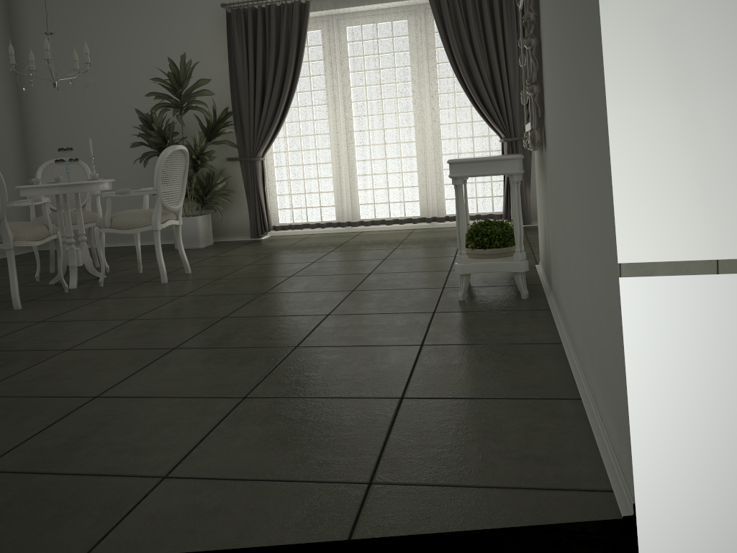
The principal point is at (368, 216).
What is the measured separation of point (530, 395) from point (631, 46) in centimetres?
295

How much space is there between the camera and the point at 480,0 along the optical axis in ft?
21.4

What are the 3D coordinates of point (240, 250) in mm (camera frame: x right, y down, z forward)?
(-1308, 354, 6508)

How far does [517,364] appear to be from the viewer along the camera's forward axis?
2481 millimetres

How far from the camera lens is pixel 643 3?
4183 mm

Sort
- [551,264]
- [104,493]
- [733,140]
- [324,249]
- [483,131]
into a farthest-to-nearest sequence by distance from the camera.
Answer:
[483,131] > [324,249] > [733,140] > [551,264] > [104,493]

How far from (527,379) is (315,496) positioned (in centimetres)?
101

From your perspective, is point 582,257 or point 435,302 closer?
point 582,257

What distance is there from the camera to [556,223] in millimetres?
3002

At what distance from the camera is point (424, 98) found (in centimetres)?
680

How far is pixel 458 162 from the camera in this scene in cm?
351

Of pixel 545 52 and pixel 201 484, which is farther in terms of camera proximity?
pixel 545 52

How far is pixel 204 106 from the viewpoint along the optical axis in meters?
7.40

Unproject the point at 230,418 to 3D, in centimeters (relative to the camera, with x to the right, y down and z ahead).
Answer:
(-47, 69, 215)

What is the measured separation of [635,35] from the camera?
13.8 ft

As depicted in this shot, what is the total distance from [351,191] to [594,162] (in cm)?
537

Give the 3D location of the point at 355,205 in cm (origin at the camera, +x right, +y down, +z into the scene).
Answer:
(-14, -12, 707)

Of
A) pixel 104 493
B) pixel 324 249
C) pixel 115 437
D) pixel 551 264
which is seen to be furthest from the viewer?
pixel 324 249

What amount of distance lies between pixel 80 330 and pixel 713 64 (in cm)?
424

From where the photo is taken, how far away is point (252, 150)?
705cm

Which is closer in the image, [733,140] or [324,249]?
[733,140]

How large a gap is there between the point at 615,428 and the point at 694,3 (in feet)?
11.4

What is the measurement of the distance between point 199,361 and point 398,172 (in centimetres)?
439
